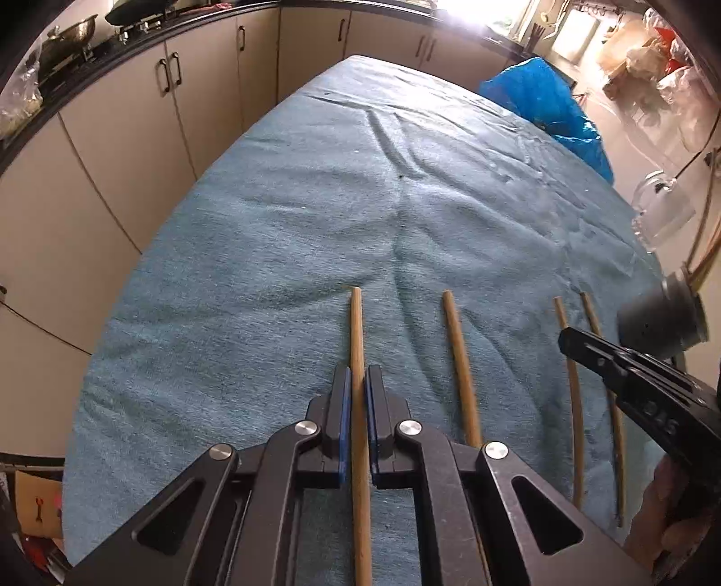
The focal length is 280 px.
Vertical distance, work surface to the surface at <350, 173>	0.0 centimeters
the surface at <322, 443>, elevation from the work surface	4.3 centimeters
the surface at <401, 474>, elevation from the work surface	5.6 centimeters
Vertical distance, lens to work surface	13.1 centimeters
